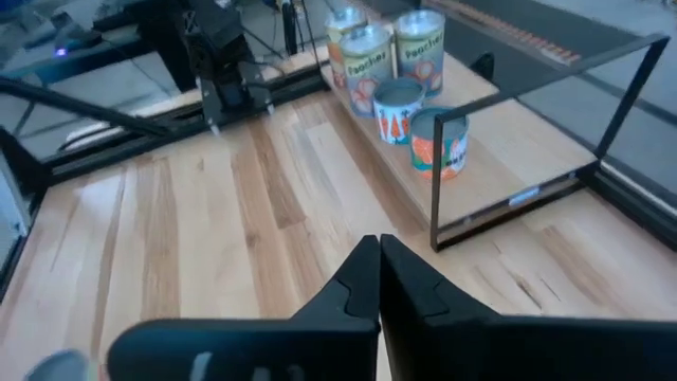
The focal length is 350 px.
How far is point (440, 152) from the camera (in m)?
0.270
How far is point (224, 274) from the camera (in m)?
0.408
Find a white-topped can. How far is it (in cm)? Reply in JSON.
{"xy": [365, 42], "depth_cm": 43.9}
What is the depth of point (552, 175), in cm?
36.5
